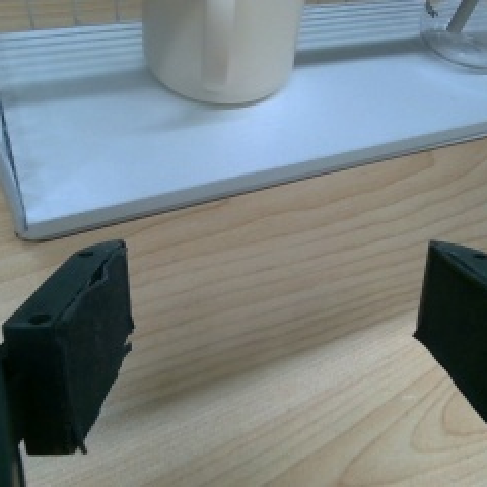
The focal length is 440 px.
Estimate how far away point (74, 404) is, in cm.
7.1
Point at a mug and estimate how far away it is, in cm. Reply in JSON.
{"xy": [218, 43], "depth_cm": 17.7}
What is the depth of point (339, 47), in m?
0.292
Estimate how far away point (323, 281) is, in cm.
19.5
